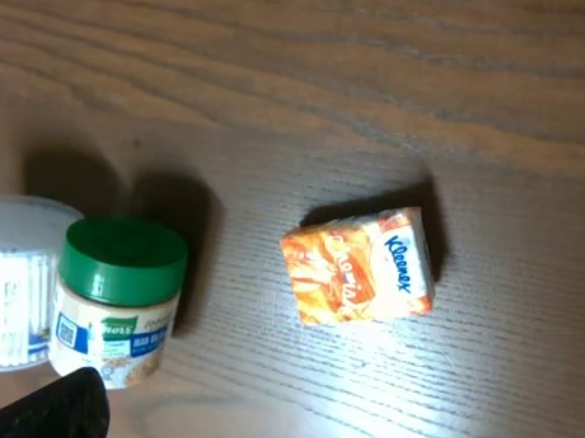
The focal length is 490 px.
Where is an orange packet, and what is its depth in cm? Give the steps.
Pixel: (357, 259)
Edges: (292, 282), (428, 258)
Apparent size = √((428 - 292)² + (282 - 258)²) = 138 px
Real size ≈ 7.3 cm
Distance = focal length · real size / apparent size = 490 · 7.3 / 138 = 25.9 cm
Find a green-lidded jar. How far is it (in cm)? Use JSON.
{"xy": [126, 256], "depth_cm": 26.0}
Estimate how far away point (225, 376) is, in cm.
32.7
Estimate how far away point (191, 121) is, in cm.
28.5
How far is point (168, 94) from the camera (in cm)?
28.4
